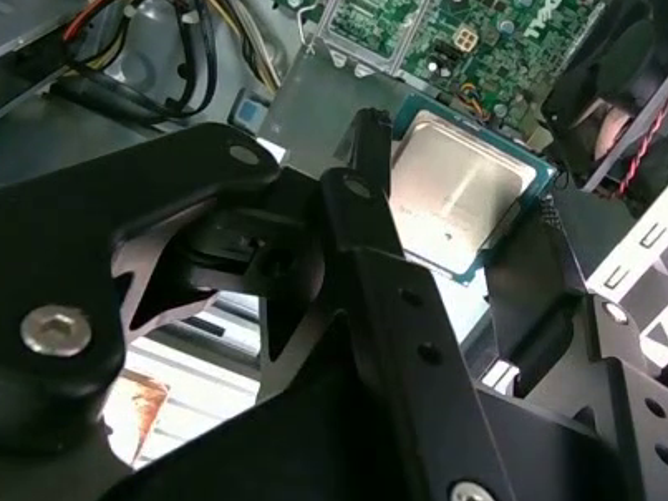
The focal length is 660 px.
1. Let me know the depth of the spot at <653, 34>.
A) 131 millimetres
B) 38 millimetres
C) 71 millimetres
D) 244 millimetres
D) 244 millimetres
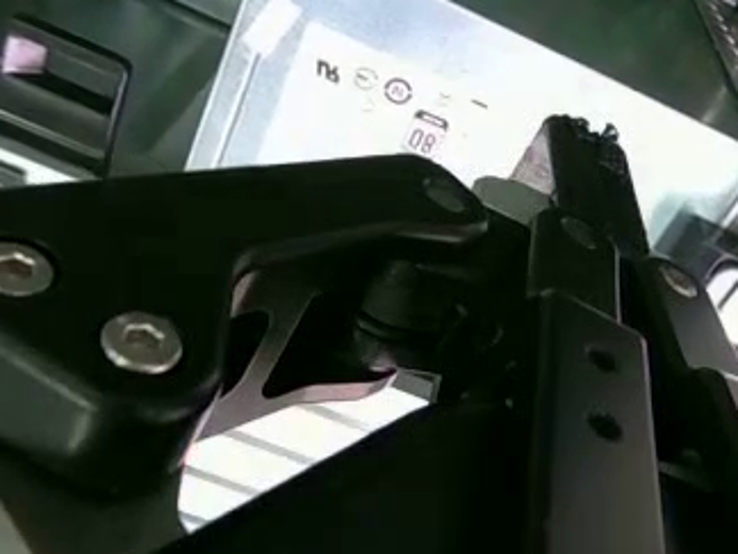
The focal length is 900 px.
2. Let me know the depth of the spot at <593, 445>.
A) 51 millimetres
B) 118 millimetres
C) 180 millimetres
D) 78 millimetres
D) 78 millimetres
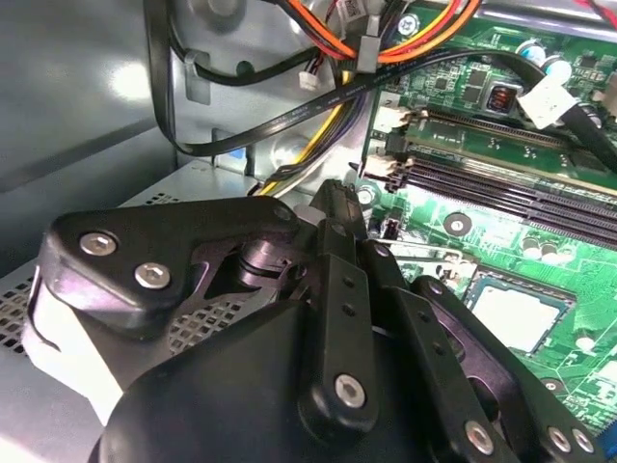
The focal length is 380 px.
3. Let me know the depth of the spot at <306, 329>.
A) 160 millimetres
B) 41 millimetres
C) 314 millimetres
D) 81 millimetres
D) 81 millimetres
